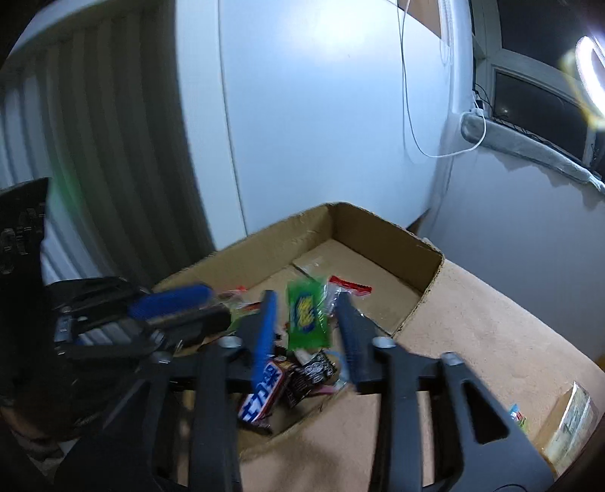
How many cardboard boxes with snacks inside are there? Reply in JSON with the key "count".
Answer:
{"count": 1}
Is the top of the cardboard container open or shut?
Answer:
The top of the cardboard container is open.
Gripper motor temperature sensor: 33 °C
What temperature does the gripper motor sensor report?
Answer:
33 °C
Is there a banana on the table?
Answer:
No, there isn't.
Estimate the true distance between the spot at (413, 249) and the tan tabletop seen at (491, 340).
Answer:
Roughly 148mm.
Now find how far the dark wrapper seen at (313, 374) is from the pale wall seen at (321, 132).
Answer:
About 254mm.
